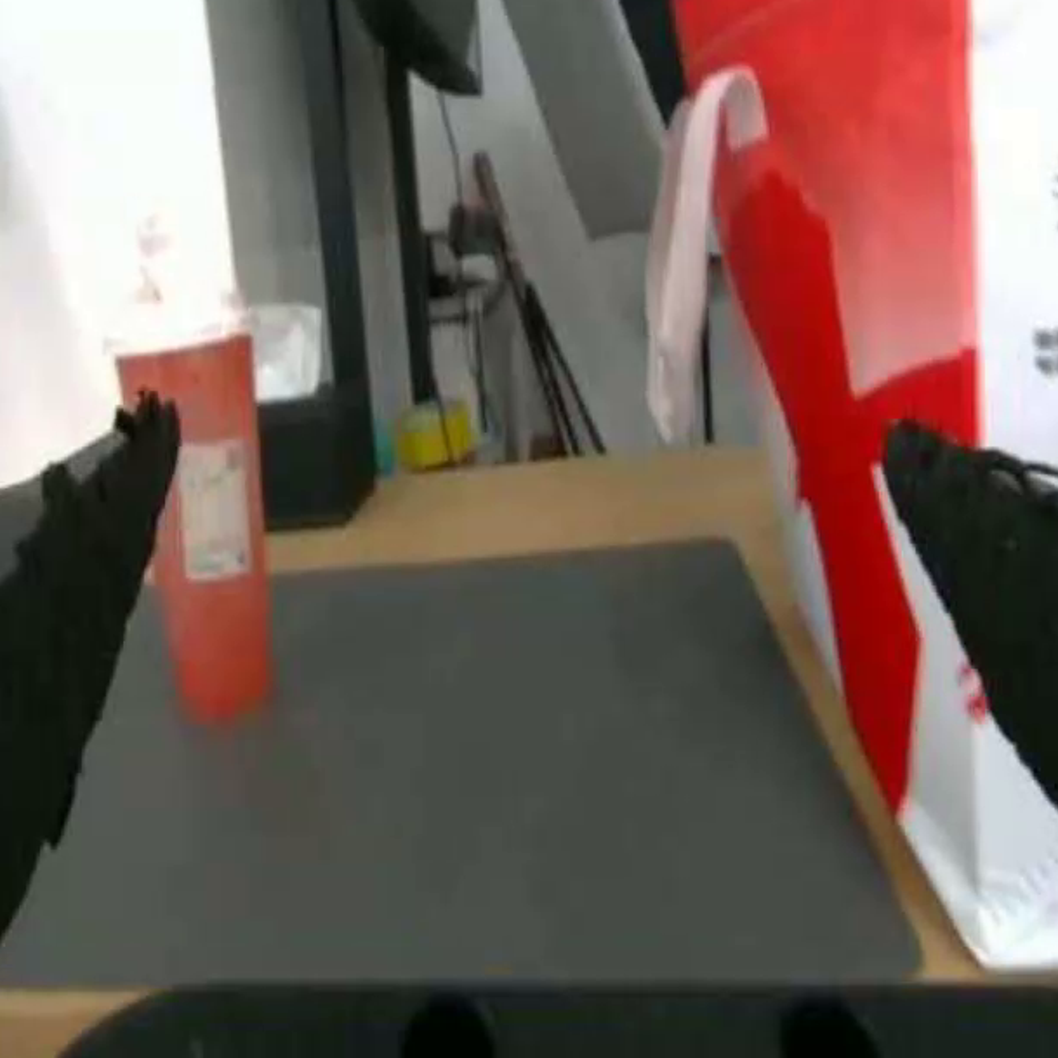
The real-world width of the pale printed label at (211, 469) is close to 0.04 m.
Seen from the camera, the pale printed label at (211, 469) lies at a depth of 0.48 m.
